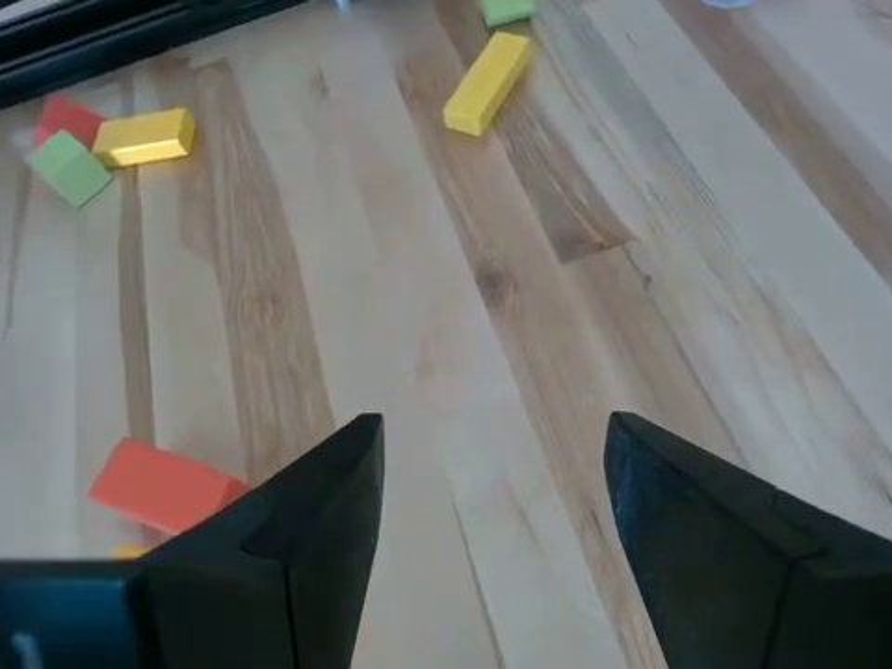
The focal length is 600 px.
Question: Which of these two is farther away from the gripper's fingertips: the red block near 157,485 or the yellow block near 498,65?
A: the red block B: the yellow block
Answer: B

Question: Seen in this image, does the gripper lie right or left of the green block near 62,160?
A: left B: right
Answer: B

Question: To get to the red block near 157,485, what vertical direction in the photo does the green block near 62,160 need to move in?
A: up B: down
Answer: B

